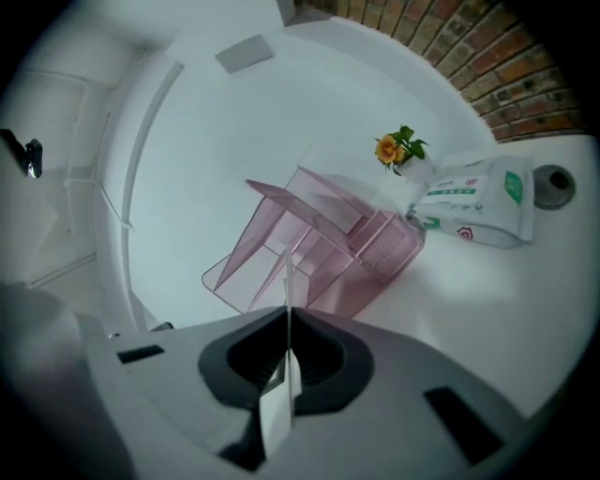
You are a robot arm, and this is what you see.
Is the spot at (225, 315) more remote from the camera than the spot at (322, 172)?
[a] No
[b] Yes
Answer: b
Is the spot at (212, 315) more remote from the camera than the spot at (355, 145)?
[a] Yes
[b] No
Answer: a
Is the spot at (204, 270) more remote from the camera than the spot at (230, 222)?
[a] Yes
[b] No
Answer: a
